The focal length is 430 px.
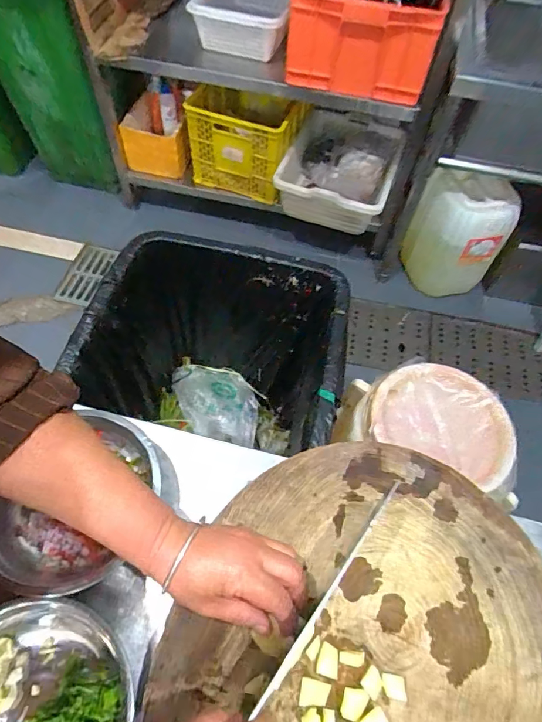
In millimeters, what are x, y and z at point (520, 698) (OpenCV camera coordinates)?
(213, 288, 367)

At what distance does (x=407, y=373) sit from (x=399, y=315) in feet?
2.72

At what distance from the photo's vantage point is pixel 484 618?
1.305 ft

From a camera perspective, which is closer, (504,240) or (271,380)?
(271,380)

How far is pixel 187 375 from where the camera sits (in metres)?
1.12

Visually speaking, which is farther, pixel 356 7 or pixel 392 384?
pixel 356 7

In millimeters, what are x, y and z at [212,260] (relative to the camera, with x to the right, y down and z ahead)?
(-120, -204, 877)

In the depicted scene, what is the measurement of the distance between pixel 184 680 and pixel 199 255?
2.319 ft

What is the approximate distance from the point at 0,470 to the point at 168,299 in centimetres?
71.5

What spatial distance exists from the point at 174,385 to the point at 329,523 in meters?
0.75

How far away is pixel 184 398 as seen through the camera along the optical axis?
1094 millimetres

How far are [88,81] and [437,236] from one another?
1.24m

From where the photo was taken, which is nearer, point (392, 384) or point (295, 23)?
point (392, 384)

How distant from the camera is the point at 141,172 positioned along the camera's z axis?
162.3cm

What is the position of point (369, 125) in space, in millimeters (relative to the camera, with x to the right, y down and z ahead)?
(370, -890, 1625)

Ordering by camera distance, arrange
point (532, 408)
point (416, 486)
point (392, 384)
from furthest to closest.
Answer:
point (532, 408) > point (392, 384) > point (416, 486)

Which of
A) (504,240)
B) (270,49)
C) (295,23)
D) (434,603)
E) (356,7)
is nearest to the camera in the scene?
(434,603)

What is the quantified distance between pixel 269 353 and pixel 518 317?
111.9 centimetres

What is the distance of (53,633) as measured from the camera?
0.41m

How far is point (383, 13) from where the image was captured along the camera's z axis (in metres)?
1.02

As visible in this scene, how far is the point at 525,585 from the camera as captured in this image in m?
0.41

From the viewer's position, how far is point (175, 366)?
1100 mm

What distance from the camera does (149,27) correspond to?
4.560ft
